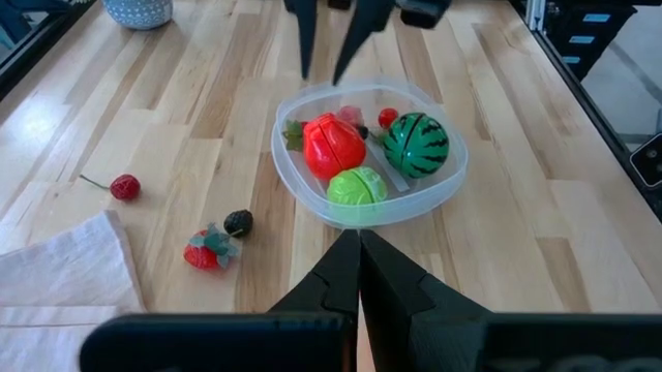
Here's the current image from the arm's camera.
1. Packing a shelf left to right in the order shown in the photo, does the green apple near <357, 185> go in after or before the dark berry?
After
2. Which side of the striped melon, right or left in the image, would need padding to protect it from a sideways knock against the cherry near <125, 187>?
Left
3. In the camera image, which way does the gripper travel when it goes straight from the striped melon over to the dark berry: left or right?
Left
4. Treating the picture as a map oriented with north at the top, which is further south: the striped melon or the strawberry near <210, 249>?
The strawberry
5. If this image were shown on a transparent display and viewed from its front, is the green apple near <357, 185> to the left or right of the cherry near <125, 187>?
Right
